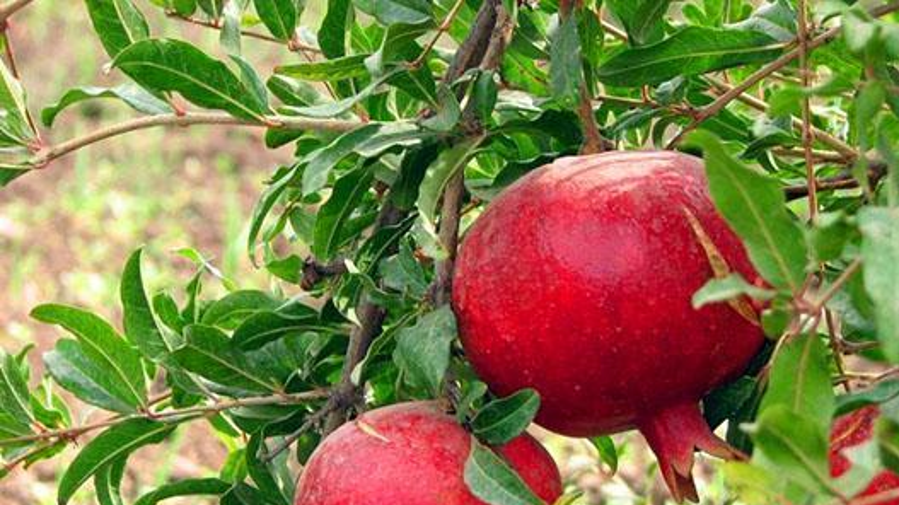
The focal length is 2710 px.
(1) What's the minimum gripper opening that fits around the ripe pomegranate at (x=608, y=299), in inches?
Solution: 3.8 inches
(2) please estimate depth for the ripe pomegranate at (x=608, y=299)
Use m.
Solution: 0.773 meters
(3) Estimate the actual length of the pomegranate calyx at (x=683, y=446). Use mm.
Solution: 28 millimeters
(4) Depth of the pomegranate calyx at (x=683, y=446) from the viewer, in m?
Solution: 0.799 meters
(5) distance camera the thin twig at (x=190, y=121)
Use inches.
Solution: 34.4 inches
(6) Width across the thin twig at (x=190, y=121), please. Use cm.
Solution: 0.4 centimeters
